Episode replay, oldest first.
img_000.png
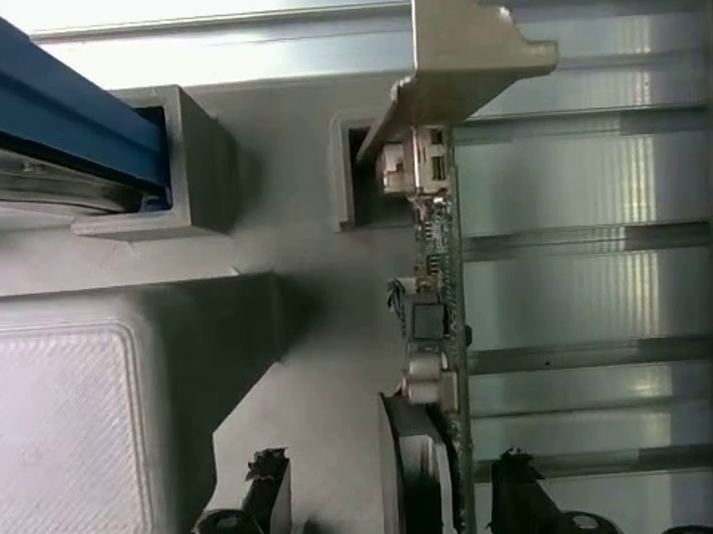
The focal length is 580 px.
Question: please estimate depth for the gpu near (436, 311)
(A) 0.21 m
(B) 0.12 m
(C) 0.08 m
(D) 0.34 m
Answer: B

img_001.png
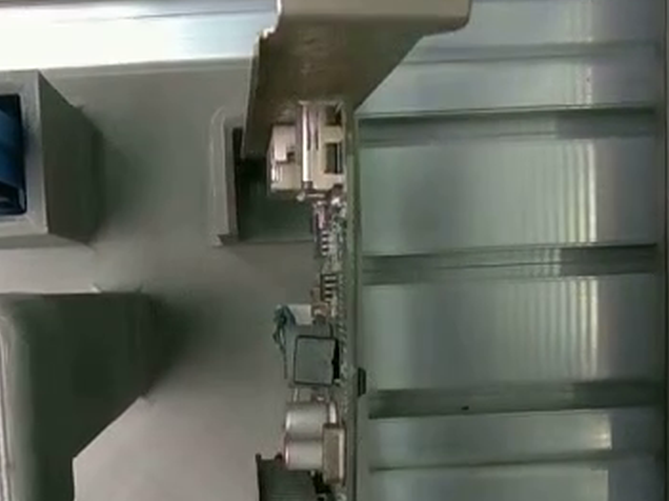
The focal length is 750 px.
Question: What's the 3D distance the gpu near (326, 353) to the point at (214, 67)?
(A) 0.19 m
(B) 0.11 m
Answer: B

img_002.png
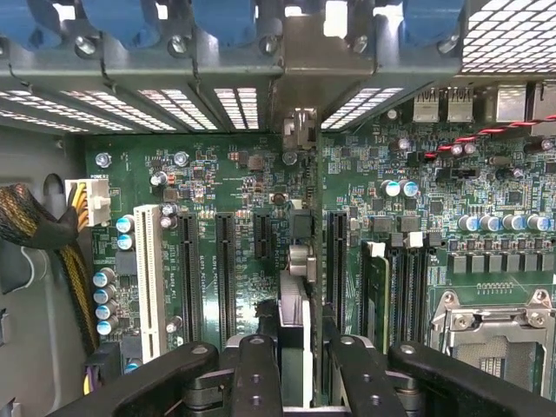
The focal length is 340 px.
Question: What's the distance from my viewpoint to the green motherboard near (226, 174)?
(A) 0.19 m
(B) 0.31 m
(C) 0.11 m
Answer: A

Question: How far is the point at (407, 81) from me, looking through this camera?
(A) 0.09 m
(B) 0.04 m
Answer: A

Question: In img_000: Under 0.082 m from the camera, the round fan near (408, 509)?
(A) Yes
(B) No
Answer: B

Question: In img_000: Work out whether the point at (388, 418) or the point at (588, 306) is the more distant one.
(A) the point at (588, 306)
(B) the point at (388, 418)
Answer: A

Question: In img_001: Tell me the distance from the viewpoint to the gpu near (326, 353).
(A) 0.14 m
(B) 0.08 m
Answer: A

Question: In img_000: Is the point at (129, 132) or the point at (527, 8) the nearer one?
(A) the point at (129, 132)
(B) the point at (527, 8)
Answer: A

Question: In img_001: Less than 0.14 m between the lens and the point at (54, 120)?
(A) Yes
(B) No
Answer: B

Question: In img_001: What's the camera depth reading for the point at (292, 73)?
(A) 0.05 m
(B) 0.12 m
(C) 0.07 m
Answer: B

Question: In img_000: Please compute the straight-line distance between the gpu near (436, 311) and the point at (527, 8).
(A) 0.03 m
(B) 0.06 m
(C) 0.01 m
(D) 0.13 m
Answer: D

